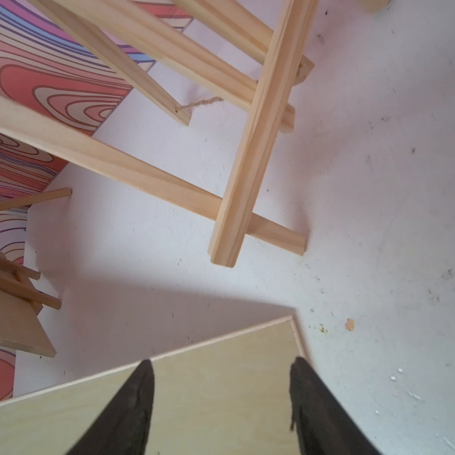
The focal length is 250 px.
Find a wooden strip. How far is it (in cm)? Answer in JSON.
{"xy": [278, 81], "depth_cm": 13.4}
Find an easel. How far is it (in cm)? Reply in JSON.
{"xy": [275, 48], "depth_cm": 13.0}
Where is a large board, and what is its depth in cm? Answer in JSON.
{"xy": [248, 399], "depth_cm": 21.2}
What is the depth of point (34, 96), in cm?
47.6
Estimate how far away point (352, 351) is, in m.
0.17
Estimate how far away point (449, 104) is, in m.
0.16
